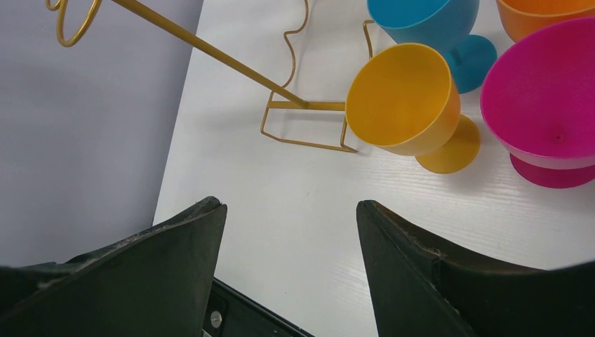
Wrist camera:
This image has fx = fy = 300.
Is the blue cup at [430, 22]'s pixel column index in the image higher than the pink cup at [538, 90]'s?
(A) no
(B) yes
(A)
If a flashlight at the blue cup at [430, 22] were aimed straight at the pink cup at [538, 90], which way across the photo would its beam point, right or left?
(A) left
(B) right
(B)
